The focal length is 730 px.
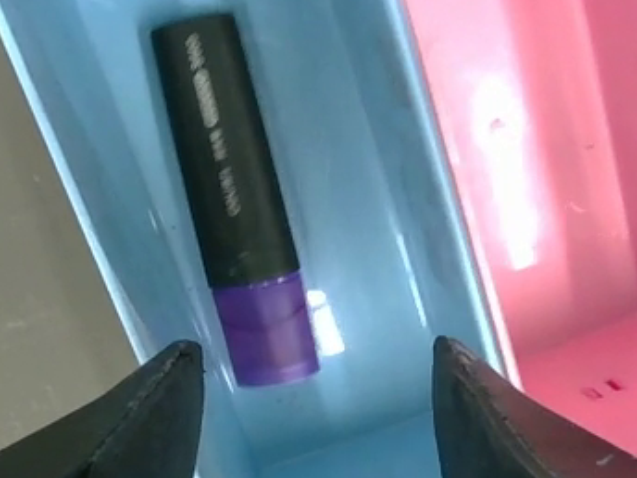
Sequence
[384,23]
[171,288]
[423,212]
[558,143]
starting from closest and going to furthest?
[384,23] < [423,212] < [171,288] < [558,143]

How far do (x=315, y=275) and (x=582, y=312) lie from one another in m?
0.09

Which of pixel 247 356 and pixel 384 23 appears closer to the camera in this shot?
pixel 384 23

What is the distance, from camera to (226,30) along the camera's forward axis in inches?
7.58

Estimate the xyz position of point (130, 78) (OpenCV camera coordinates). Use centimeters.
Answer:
(-5.3, -4.5, 20.3)

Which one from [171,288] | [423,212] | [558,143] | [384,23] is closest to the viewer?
[384,23]

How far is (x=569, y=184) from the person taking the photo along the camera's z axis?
229 mm

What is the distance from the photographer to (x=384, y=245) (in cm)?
22.4

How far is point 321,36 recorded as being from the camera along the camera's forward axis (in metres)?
0.21

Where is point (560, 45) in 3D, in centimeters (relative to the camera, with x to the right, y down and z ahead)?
(7.2, -5.8, 21.9)

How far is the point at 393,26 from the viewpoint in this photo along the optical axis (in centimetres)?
14.4

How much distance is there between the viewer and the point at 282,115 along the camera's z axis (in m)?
0.21

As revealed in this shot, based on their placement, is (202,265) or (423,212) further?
(202,265)

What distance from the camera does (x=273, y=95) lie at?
0.688ft

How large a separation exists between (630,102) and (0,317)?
19.6 cm

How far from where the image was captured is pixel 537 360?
0.23 m

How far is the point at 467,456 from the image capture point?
0.11m

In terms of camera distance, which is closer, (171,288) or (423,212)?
(423,212)

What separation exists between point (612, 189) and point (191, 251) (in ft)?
0.44

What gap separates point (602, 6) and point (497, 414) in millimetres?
151

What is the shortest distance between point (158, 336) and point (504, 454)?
97 mm

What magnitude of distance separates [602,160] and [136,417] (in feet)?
0.59

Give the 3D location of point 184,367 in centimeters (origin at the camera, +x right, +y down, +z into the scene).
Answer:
(-2.4, 2.3, 12.9)
